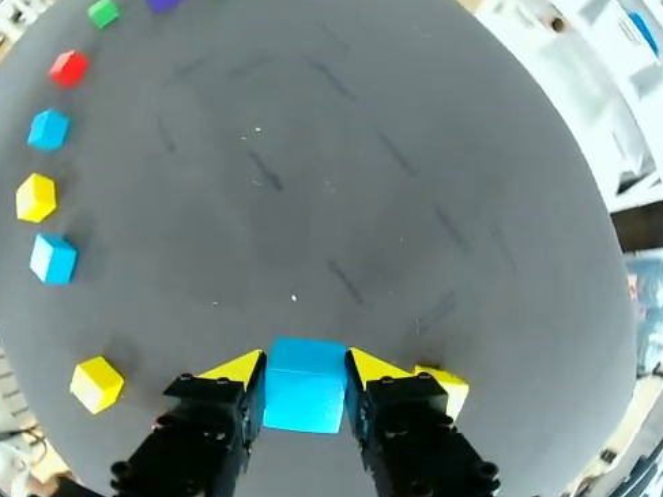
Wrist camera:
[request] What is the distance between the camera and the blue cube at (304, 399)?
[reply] 9.3 centimetres
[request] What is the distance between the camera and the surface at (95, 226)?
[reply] 17.1 centimetres
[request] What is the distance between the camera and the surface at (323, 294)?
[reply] 18.2 centimetres
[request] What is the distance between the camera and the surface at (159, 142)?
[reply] 18.0 centimetres
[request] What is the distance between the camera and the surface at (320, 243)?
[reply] 18.4 centimetres
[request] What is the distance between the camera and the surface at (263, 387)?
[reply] 8.9 centimetres
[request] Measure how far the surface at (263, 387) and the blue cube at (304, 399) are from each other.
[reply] 1.6 centimetres
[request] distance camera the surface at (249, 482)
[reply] 16.6 centimetres
